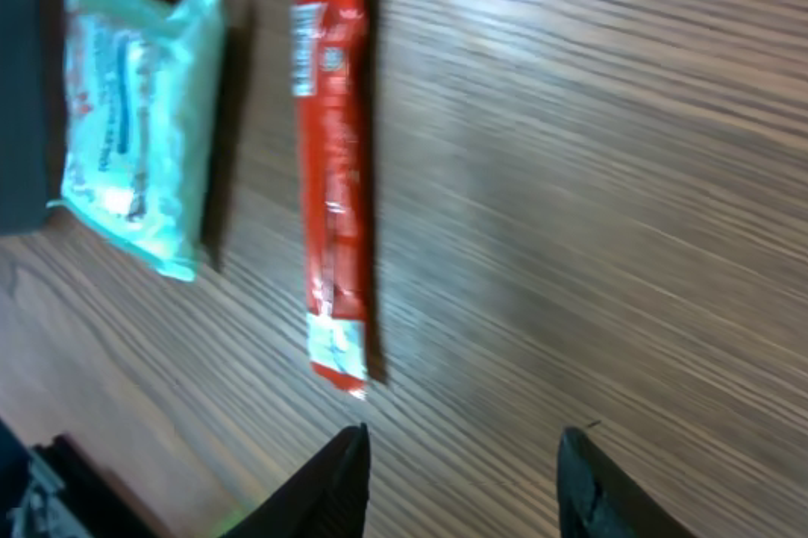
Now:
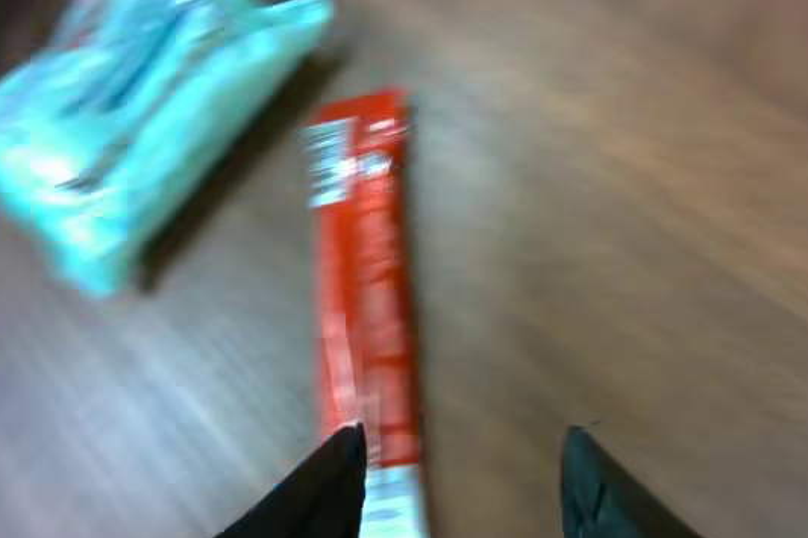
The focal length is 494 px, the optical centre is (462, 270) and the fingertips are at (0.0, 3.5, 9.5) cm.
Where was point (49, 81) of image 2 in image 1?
[84, 147]
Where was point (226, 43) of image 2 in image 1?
[159, 62]
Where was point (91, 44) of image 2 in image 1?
[91, 107]
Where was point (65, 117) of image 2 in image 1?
[106, 167]
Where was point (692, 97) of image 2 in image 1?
out of view
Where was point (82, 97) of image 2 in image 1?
[106, 149]
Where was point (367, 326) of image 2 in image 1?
[328, 213]
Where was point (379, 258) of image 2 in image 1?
[339, 154]
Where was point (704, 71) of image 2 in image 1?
out of view
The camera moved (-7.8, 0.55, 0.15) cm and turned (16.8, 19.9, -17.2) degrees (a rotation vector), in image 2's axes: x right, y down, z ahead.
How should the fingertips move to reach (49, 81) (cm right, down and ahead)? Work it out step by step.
Same point in image 1: (84, 147)
Lens distortion: small
Corrected for the turn = (84, 147) rotated by (-16.8, -19.9, 17.2) degrees = (-188, 104)
Disparity in x = -188 − 49 = -237 px
Pixels from centre = -188 − 462 = -650 px
Depth = (focal length × move right − pixels from centre × move ahead) / disparity = (494 × (-7.8) − (-650) × 0.15) / (-237) = (-3853.2 − (-97.5)) / (-237) = -3755.7 / (-237) = 15.8 cm
Right of the camera ≈ -13.4 cm
Down from the camera ≈ -6.1 cm
Offset = (right, down, depth) − fingertips = (-13.4, -6.1, 15.8) − (0.0, 3.5, 9.5) = (-13.4, -9.6, 6.3) cm
Between the fingers? no
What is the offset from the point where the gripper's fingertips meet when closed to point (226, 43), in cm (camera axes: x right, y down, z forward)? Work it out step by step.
Same point in image 1: (159, 62)
Lens distortion: small
Corrected for the turn = (159, 62) rotated by (-16.8, -19.9, 17.2) degrees = (-11, 62)
Disparity in x = -11 − 226 = -237 px
Pixels from centre = -11 − 462 = -473 px
Depth = (focal length × move right − pixels from centre × move ahead) / disparity = (494 × (-7.8) − (-473) × 0.15) / (-237) = (-3853.2 − (-70.95)) / (-237) = -3782.25 / (-237) = 16.0 cm
Right of the camera = (x − centre x) × depth / focal length = (226 − 462) × 16.0 / 494 = -7.6 cm
Down from the camera = (y − centre y) × depth / focal length = (43 − 270) × 16.0 / 494 = -7.4 cm
Offset = (right, down, depth) − fingertips = (-7.6, -7.4, 16.0) − (0.0, 3.5, 9.5) = (-7.6, -10.9, 6.5) cm
Between the fingers? no
